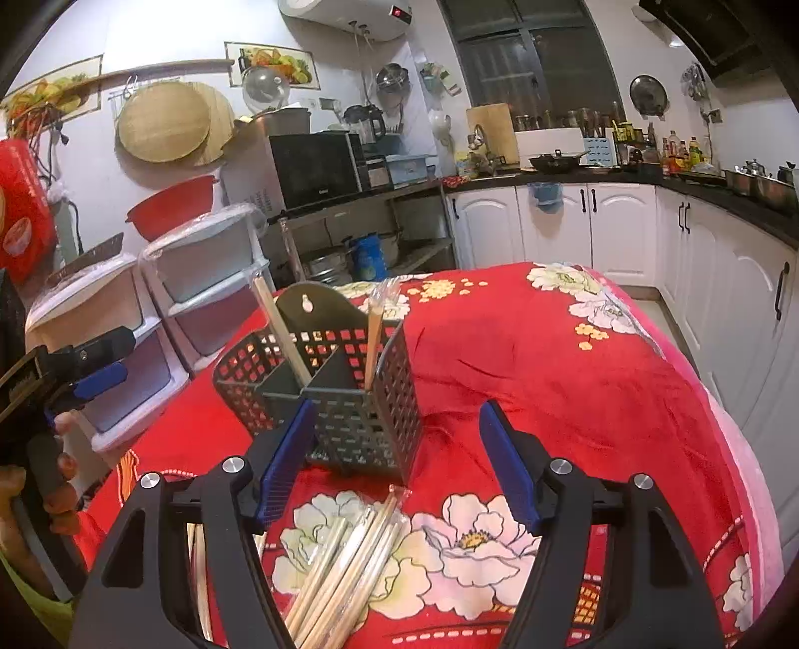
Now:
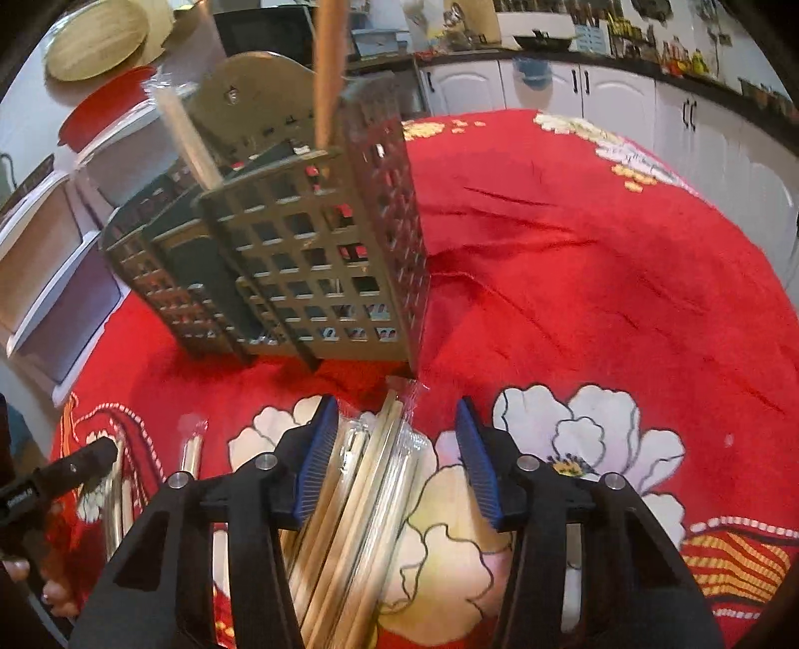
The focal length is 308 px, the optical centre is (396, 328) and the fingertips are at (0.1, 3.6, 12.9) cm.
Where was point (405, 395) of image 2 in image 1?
[399, 495]
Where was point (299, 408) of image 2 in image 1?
[339, 496]
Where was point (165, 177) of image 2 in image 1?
[255, 337]
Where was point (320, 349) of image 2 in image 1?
[354, 466]
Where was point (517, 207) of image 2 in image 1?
[486, 379]
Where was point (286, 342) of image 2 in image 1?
[335, 459]
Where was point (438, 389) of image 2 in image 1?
[417, 492]
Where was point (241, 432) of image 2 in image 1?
[302, 505]
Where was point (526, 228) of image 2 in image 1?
[485, 400]
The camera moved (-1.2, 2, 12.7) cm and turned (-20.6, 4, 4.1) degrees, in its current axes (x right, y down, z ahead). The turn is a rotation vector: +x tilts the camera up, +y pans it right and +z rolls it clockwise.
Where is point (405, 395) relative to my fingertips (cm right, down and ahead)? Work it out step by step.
In image 1: (399, 495)
Lens distortion: too large to triangulate
Depth by eye ≈ 13.6 cm
Right of the camera = (x - centre x) * depth / focal length = (405 - 396) * 13.6 / 308 = 0.4 cm
Down from the camera = (y - centre y) * depth / focal length = (395 - 328) * 13.6 / 308 = 3.0 cm
From the fingertips = (right, down, depth) - fingertips = (0.4, 3.0, 13.6) - (0.1, 3.6, 12.9) = (0.3, -0.6, 0.7) cm
Between the fingers? maybe
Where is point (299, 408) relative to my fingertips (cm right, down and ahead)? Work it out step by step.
In image 1: (339, 496)
Lens distortion: significant, but it mostly cancels in the depth
Corrected for the turn = (339, 496) rotated by (20.6, -4, -4.1) degrees = (332, 376)
Parallax in x = 332 - 299 = 33 px
Pixels from centre = 332 - 396 = -64 px
Depth = (focal length * move right - pixels from centre * move ahead) / parallax = (308 * (-1.2) - (-64) * 12.7) / 33 = (-369.6 - (-812.8)) / 33 = 443.2 / 33 = 13.4 cm
Right of the camera ≈ -4.5 cm
Down from the camera ≈ 3.7 cm
From the fingertips = (right, down, depth) - fingertips = (-4.5, 3.7, 13.4) - (0.1, 3.6, 12.9) = (-4.6, 0.1, 0.5) cm
Between the fingers? maybe
